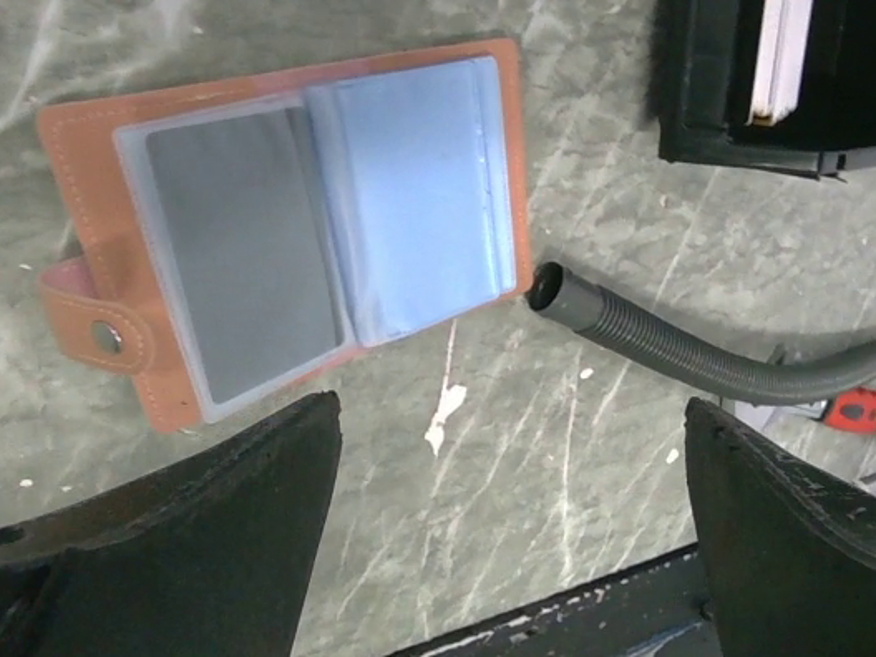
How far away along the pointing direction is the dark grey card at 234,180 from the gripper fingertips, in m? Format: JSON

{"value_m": 0.088}

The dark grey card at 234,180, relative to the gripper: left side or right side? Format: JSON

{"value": "left"}

